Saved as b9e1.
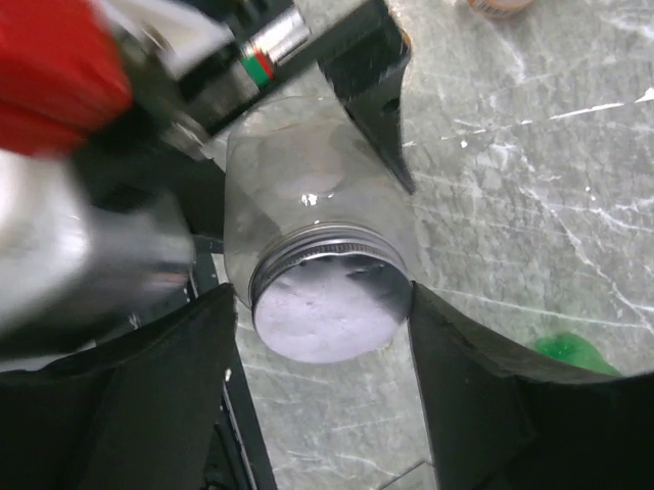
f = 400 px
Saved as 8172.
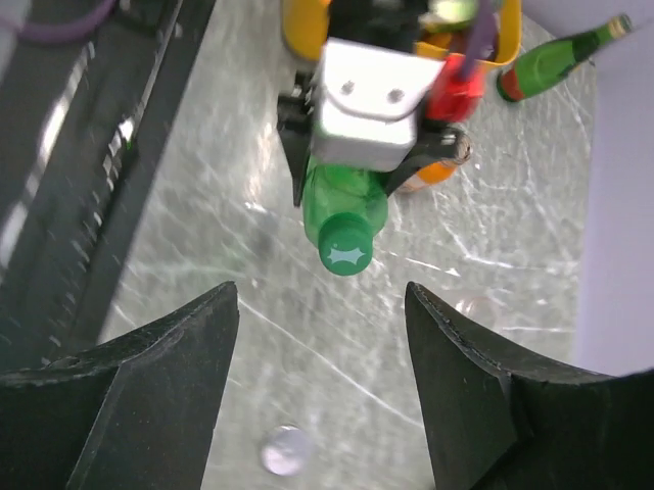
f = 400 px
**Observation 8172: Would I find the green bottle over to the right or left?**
right

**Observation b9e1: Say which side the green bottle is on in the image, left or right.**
right

